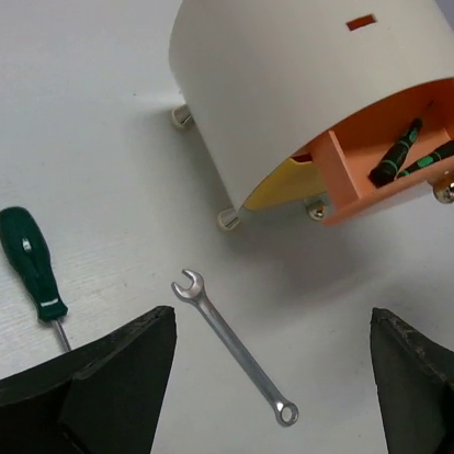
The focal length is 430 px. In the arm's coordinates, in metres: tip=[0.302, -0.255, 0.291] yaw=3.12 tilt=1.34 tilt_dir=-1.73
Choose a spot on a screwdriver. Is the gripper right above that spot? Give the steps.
Screwdriver: pixel (23, 241)
Going straight down, the gripper lands at: (115, 398)
Error right in the image ≈ -0.095 m
Error up in the image ≈ 0.111 m
Image right, in the arm's axes = (cos(yaw), sin(yaw)) = (cos(3.12), sin(3.12)) = (-1.000, 0.022)
Image up, in the arm's axes = (-sin(yaw), cos(yaw)) = (-0.022, -1.000)
Move = error right × image right + error up × image up = -0.095 × (-1.000, 0.022) + 0.111 × (-0.022, -1.000) = (0.093, -0.113) m
Target = tip + move = (0.302, -0.255) + (0.093, -0.113) = (0.395, -0.368) m
Distance to move = √(0.093² + (-0.113)²) = 0.146 m
Lined up (within 0.02 m)? 0.146 ≥ 0.02, so no
